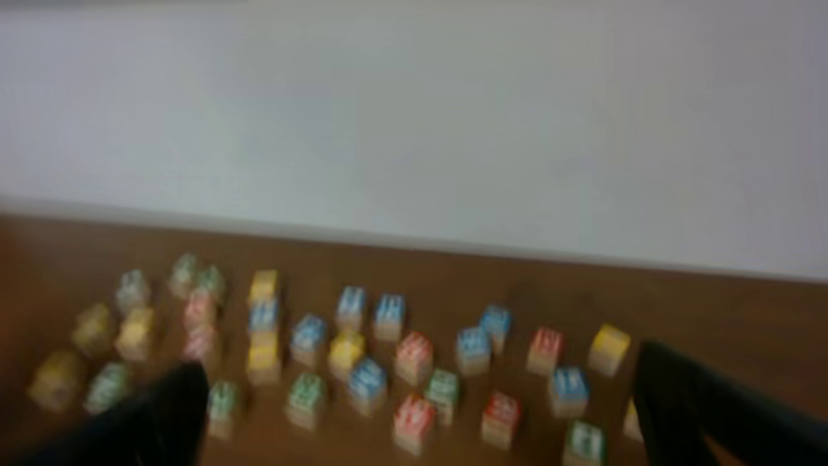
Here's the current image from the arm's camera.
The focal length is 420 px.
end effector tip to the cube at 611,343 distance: 43.6 centimetres.
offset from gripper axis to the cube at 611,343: Right: 22.0 centimetres; down: 23.2 centimetres.
